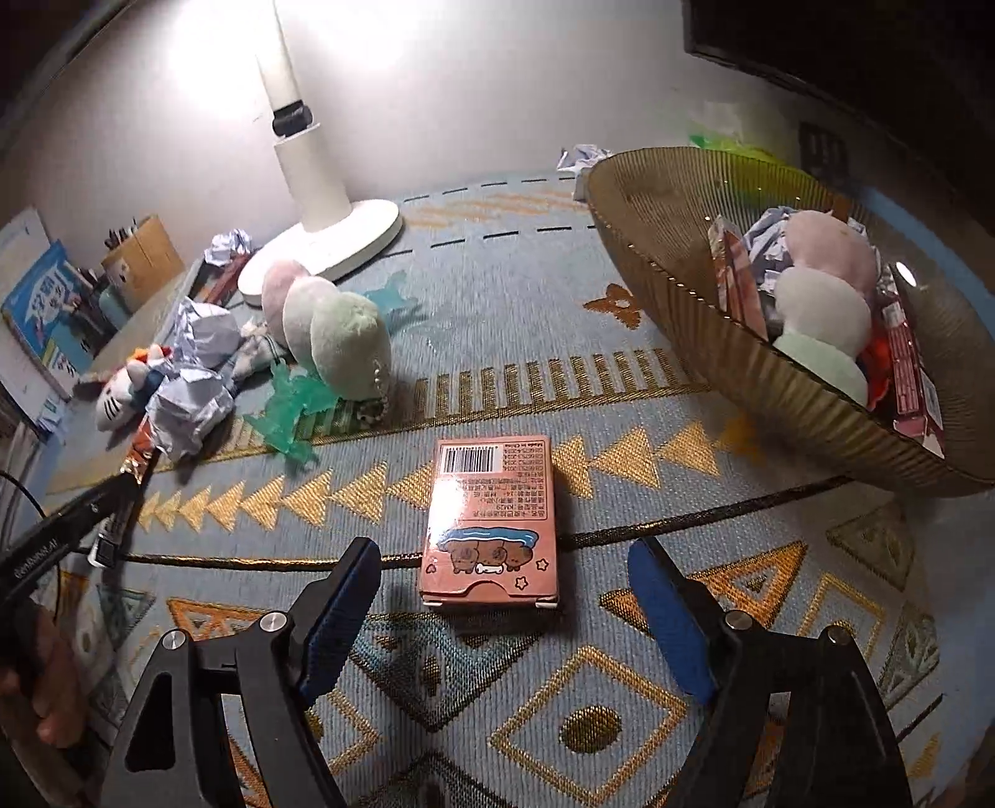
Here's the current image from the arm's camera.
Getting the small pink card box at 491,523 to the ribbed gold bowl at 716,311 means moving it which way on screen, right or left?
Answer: right
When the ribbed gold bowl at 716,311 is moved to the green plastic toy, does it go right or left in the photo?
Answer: left
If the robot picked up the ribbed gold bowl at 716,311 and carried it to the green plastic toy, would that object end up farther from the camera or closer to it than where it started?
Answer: farther
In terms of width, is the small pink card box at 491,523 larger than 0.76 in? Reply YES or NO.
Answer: YES
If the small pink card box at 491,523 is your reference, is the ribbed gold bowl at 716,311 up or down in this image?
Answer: up
